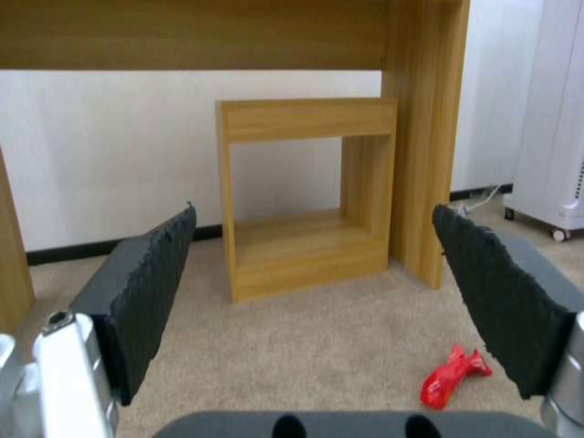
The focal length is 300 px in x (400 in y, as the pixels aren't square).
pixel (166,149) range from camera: 48.1 in
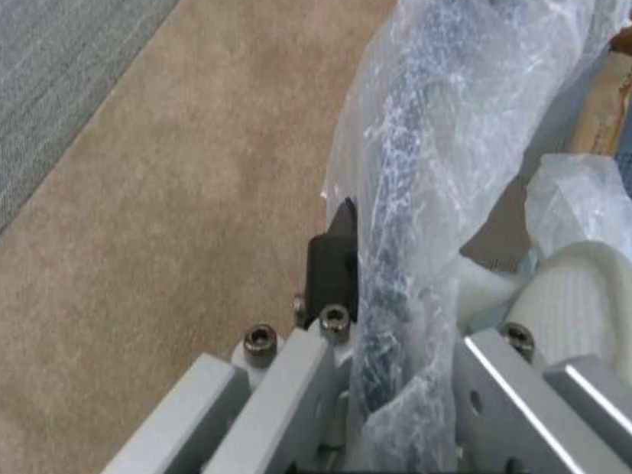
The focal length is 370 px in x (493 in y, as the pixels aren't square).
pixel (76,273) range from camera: 17.6 in
